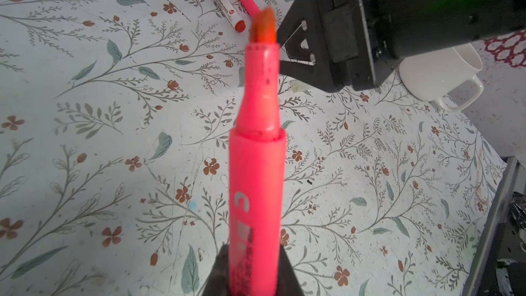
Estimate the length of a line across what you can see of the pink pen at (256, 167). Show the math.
Physical size ≈ 1.4 cm
Edges: (229, 167), (284, 168)
Size in pixels = √((284 − 229)² + (168 − 167)²) = 55 px
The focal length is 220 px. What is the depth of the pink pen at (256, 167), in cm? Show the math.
Depth = focal length × physical size ÷ size in pixels = 220 × 1.4 ÷ 55 = 5.6 cm
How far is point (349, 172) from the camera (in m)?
0.281
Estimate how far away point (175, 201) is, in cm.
19.3
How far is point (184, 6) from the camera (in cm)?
29.0
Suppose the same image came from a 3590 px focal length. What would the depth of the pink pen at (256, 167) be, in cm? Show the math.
Depth = focal length × physical size ÷ size in pixels = 3590 × 1.4 ÷ 55 = 91.4 cm
